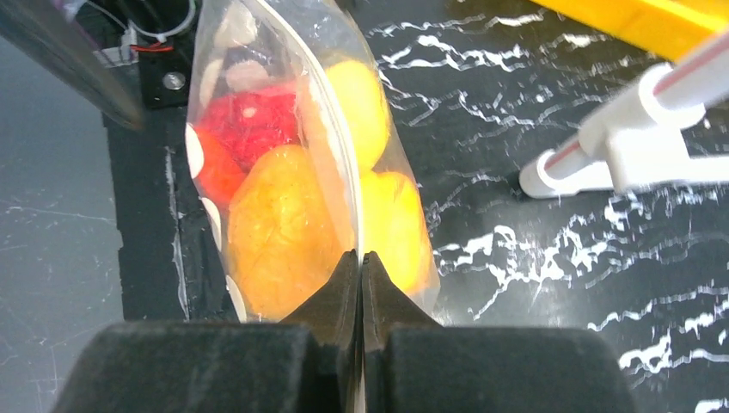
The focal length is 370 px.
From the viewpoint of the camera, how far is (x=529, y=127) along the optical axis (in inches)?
14.82

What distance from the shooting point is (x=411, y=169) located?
1.190 feet

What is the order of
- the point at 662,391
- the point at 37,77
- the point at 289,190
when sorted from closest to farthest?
the point at 289,190
the point at 662,391
the point at 37,77

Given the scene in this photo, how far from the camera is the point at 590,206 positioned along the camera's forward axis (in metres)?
0.361

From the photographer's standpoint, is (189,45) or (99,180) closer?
(99,180)

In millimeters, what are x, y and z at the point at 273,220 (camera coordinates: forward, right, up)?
(170, -42, -5)

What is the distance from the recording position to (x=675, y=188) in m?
0.367

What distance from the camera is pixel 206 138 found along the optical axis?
19.7 centimetres

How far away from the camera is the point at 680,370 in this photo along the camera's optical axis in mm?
332

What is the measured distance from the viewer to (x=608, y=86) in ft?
1.272

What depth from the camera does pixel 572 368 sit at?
1.25 inches

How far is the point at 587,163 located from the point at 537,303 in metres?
0.142

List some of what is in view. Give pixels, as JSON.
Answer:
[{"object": "zipper", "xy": [344, 155]}]

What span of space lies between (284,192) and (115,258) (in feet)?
0.862

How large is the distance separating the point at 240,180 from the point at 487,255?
0.247m

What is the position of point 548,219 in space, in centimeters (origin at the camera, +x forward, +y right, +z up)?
(35.7, 17.6, -0.9)

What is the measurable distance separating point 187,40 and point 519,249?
0.393m

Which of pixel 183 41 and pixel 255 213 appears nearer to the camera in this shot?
pixel 255 213
